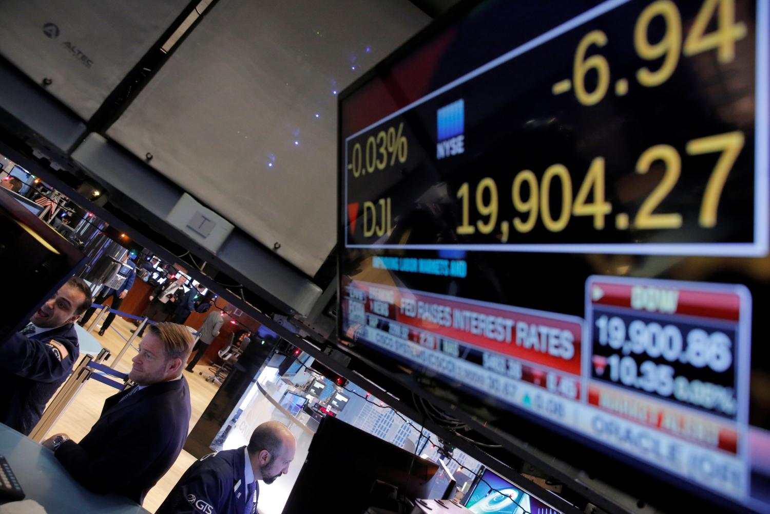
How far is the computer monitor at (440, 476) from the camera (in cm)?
371.5
